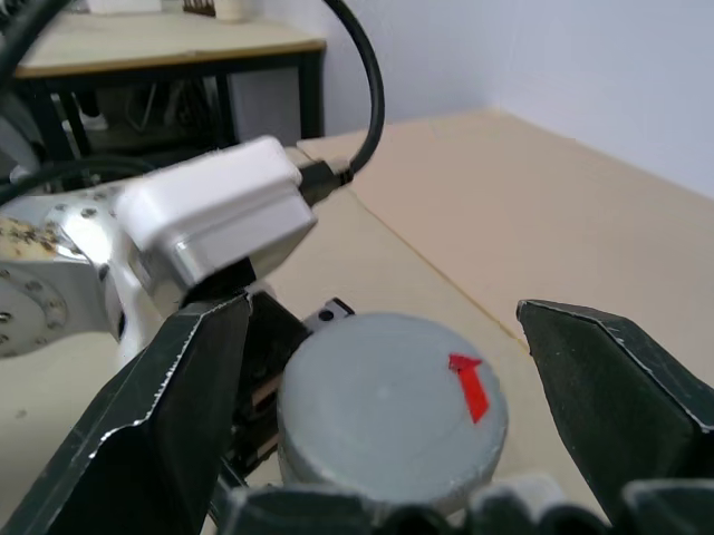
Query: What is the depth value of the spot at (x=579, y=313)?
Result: The camera is 8.0 cm from the spot at (x=579, y=313).
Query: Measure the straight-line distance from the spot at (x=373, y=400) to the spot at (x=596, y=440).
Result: Estimated: 4.3 cm.
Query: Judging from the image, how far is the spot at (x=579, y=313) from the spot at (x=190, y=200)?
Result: My estimate is 8.8 cm.
